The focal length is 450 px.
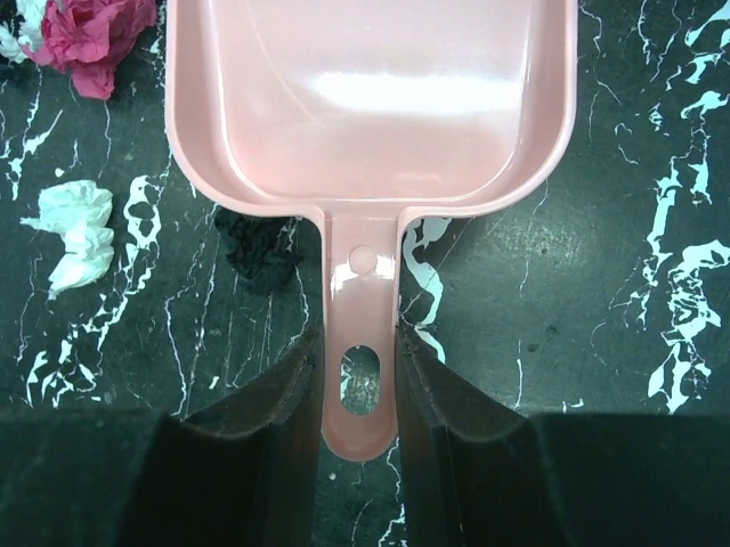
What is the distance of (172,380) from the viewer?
0.263 m

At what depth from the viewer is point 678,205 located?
22.6 centimetres

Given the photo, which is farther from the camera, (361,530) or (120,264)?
(120,264)

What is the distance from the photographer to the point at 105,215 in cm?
26.1

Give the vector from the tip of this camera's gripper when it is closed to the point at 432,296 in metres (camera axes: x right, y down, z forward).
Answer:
(0.038, -0.010, 0.093)

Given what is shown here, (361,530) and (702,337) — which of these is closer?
(702,337)

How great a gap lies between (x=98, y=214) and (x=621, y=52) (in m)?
0.300

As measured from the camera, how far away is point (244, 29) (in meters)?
0.173

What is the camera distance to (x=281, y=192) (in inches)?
6.90

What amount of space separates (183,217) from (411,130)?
0.157 metres

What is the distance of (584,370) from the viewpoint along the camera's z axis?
0.758 ft

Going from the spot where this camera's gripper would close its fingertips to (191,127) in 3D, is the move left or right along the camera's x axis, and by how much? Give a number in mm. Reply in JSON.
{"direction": "left", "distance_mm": 61}

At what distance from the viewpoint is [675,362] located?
225mm

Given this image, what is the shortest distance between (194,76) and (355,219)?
0.274 ft

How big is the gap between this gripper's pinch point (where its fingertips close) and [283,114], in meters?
0.093

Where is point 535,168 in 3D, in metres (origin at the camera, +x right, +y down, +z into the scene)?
(0.055, -0.036, 0.144)

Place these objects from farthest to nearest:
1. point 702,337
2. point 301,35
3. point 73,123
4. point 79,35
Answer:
point 73,123 > point 79,35 > point 702,337 > point 301,35

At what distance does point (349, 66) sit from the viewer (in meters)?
0.172

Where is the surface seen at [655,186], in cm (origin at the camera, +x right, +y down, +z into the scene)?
(14.9, -4.7, 22.7)

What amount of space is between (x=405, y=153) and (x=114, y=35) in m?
0.196

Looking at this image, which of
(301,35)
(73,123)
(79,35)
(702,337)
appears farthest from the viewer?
(73,123)

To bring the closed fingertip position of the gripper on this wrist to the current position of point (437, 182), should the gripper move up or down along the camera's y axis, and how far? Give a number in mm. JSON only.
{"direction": "up", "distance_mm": 56}

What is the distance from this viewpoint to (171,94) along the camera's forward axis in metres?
0.151

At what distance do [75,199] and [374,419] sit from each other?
0.209m

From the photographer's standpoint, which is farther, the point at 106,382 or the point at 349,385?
the point at 106,382

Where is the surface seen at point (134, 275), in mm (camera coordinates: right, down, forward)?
(-139, -2, 268)

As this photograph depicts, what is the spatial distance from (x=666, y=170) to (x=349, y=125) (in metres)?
0.169
